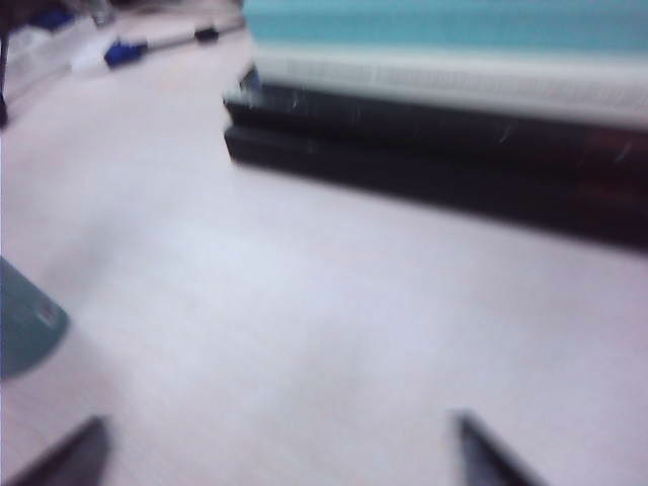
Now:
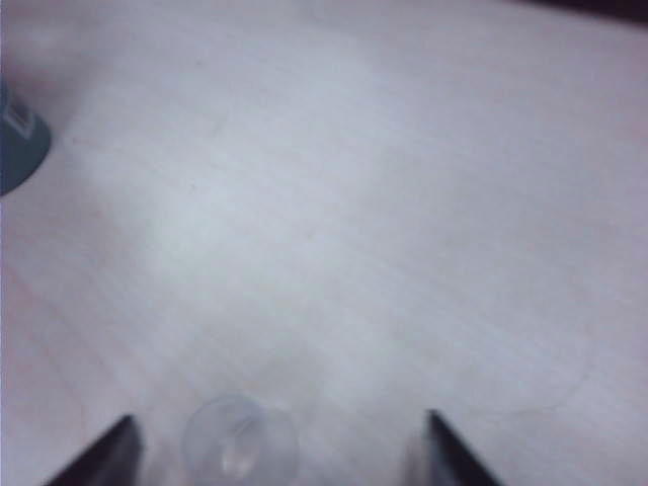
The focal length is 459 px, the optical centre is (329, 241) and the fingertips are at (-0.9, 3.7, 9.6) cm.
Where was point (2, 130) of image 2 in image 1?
[35, 326]
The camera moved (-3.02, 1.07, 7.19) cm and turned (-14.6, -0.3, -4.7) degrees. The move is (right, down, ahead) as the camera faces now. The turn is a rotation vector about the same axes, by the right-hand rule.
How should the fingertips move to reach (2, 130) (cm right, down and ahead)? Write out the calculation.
Match in image 1: (35, 326)
Lens distortion: small
With the camera's turn undone = (35, 326) rotated by (14.6, 0.3, 4.7) degrees = (39, 184)
Shift in y = 184 − 130 = 54 px
Pixels from centre = 184 − 241 = -57 px
Depth = (focal length × move down − pixels from centre × move ahead) / shift = (459 × 1.07 − (-57) × 7.19) / 54 = (491.13 − (-409.83)) / 54 = 900.96 / 54 = 16.7 cm
Right of the camera = (x − centre x) × depth / focal length = (2 − 329) × 16.7 / 459 = -11.9 cm
Down from the camera = (y − centre y) × depth / focal length = (130 − 241) × 16.7 / 459 = -4.0 cm
From the fingertips = (right, down, depth) − fingertips = (-11.9, -4.0, 16.7) − (-0.9, 3.7, 9.6) = (-11.0, -7.7, 7.1) cm
Between the fingers? no
